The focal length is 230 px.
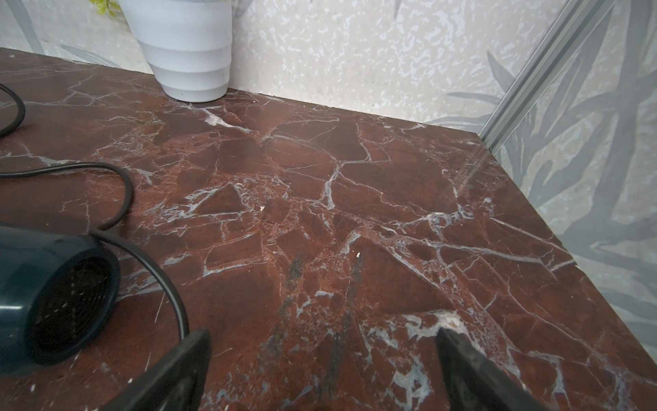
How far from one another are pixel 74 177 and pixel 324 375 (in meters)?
0.277

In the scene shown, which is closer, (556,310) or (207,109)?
(556,310)

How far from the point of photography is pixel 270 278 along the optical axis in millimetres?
183

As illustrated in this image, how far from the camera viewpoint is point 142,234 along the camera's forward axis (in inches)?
7.50

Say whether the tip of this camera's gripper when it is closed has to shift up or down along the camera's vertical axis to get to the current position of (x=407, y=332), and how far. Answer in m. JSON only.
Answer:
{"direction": "down", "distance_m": 0.037}

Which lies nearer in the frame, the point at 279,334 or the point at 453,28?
the point at 279,334

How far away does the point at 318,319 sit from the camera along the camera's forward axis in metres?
0.170

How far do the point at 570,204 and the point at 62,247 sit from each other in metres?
0.516

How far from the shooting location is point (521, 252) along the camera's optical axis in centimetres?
24.7

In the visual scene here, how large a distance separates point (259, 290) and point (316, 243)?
6.3cm

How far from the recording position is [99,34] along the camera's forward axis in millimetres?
370

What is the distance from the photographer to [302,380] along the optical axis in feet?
0.473

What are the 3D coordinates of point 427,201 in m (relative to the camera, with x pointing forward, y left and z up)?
(0.278, -0.128, 0.007)

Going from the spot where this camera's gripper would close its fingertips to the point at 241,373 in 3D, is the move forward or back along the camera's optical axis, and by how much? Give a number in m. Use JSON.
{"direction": "forward", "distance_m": 0.046}

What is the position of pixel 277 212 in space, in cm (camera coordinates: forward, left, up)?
(22.9, 4.3, -0.5)

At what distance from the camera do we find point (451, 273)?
21.5 cm

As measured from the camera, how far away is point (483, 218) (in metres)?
0.273

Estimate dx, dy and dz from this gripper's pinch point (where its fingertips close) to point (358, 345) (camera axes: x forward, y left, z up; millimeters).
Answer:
(67, -26, -40)

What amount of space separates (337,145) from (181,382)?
291 mm

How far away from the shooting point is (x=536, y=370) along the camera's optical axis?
6.72 inches

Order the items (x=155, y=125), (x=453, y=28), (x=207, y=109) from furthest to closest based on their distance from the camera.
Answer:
(x=453, y=28) > (x=207, y=109) > (x=155, y=125)

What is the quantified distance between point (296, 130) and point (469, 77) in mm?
314

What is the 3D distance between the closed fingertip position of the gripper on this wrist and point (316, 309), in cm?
8.2

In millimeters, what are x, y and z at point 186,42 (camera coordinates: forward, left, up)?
(274, 160, 183)

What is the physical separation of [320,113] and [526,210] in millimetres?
315

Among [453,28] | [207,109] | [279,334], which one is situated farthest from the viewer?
[453,28]
